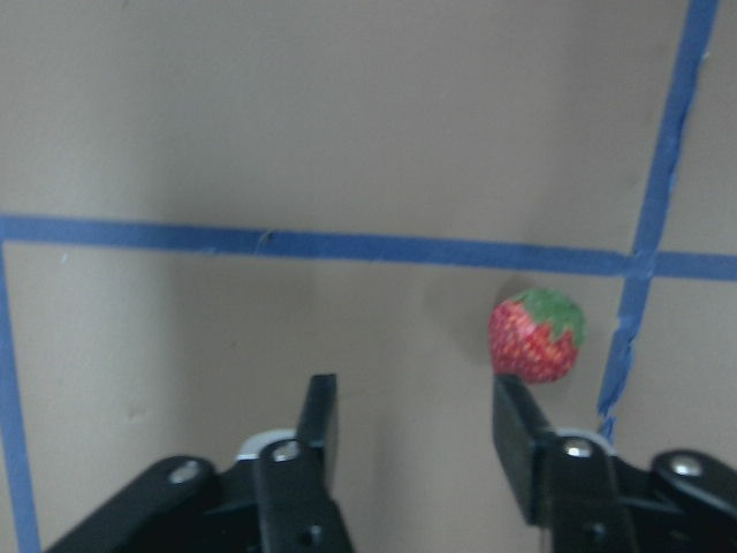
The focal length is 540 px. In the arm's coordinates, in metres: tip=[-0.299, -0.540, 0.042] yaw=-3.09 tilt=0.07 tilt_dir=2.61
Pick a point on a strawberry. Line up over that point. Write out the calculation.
Strawberry: at (536, 327)
Where the gripper would land: (403, 346)
Offset right in the image ≈ 0.043 m
Offset up in the image ≈ 0.014 m
Image right, in the arm's axes = (cos(yaw), sin(yaw)) = (cos(-3.09), sin(-3.09)) = (-0.999, -0.052)
Image up, in the arm's axes = (-sin(yaw), cos(yaw)) = (0.052, -0.999)
Move = offset right · image right + offset up · image up = 0.043 · (-0.999, -0.052) + 0.014 · (0.052, -0.999) = (-0.042, -0.016) m
New position = tip + move = (-0.299, -0.540) + (-0.042, -0.016) = (-0.341, -0.556) m
Length of the move = √((-0.042)² + (-0.016)²) = 0.045 m
Lined up to begin with (within 0.02 m)? 0.045 ≥ 0.02, so no
